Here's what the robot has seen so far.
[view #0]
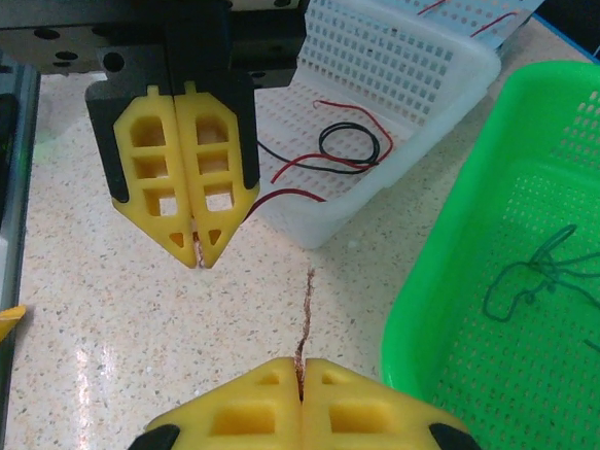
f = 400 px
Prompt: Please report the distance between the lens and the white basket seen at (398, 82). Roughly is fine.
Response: 0.43m

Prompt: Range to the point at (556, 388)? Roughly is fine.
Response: 0.28m

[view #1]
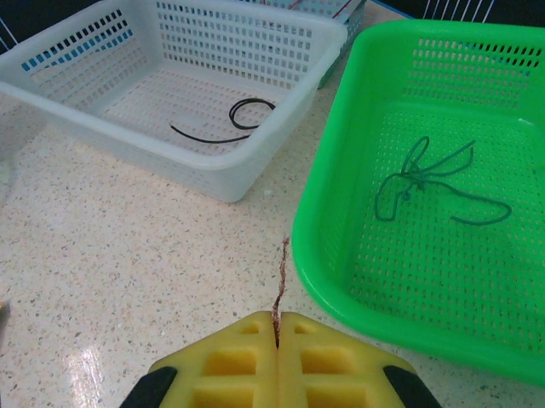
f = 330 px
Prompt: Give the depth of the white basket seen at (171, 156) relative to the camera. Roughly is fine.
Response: 0.26m

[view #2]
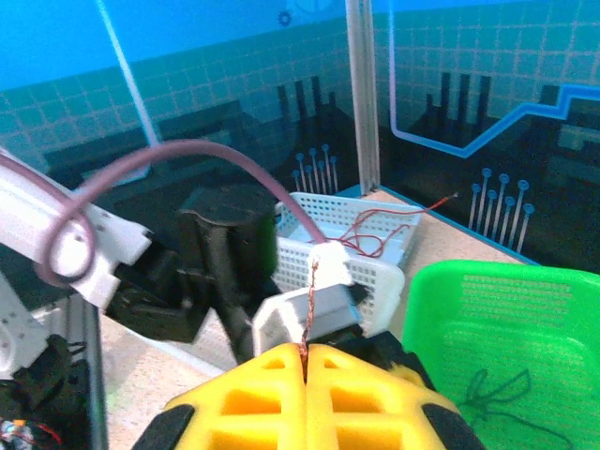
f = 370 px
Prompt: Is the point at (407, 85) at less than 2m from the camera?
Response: yep

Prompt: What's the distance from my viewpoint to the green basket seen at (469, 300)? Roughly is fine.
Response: 0.53m

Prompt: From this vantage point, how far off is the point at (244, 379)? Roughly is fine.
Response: 0.07m

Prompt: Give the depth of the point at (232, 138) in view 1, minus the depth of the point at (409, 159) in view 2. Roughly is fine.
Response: -0.45m

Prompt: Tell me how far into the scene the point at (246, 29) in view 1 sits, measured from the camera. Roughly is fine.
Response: 0.44m

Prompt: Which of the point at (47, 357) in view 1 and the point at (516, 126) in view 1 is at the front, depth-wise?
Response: the point at (47, 357) in view 1

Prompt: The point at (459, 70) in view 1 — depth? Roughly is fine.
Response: 0.40m

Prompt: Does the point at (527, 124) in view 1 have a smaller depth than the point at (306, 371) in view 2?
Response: nope

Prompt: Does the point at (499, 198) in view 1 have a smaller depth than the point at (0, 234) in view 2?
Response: nope

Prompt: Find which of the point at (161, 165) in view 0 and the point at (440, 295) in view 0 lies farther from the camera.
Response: the point at (440, 295) in view 0

